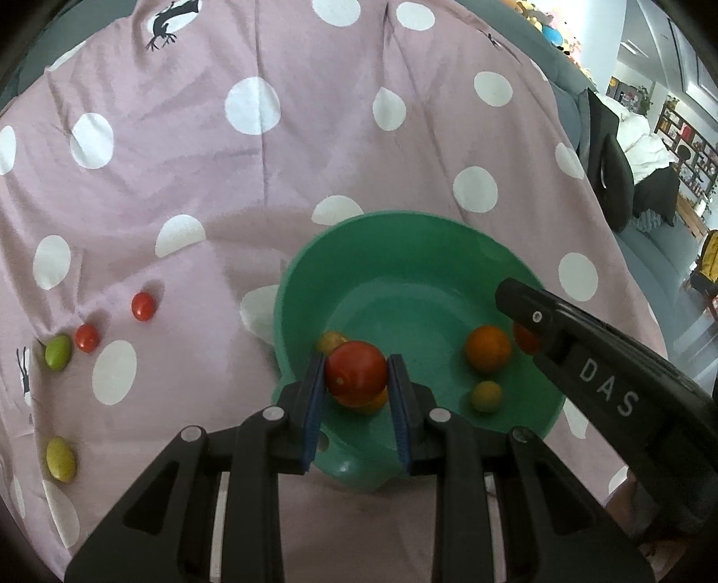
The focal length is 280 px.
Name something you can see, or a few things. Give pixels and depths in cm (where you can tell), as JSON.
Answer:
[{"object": "green bowl", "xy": [404, 250], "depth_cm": 24.4}, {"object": "round red tomato", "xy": [356, 372], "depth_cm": 10.9}, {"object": "orange fruit", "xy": [487, 349], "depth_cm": 19.9}, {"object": "yellow-green oval fruit", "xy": [61, 458]}, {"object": "small yellowish fruit", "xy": [332, 341]}, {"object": "lime-green fruit", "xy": [59, 352]}]

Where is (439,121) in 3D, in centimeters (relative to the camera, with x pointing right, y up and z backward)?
(11.7, 25.2, -33.4)

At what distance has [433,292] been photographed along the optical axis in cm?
26.0

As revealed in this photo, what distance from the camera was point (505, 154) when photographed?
32.4cm

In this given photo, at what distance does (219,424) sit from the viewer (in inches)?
6.80

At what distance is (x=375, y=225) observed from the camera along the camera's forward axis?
0.22 metres

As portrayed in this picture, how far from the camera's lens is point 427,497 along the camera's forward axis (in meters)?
0.13

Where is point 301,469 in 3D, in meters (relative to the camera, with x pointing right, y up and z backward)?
(-0.016, -0.048, -0.063)

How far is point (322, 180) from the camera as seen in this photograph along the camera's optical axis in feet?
1.12

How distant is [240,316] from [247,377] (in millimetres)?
48

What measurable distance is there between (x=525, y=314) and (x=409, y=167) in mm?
315

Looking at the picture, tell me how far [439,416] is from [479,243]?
0.19m

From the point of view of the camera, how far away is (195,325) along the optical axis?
21.9 cm

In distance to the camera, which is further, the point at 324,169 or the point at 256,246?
the point at 324,169

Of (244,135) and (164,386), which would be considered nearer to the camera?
(164,386)

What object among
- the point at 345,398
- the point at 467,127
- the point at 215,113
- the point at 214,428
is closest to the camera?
the point at 345,398

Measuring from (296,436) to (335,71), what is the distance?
367 mm

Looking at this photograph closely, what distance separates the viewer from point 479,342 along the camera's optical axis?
0.672 ft
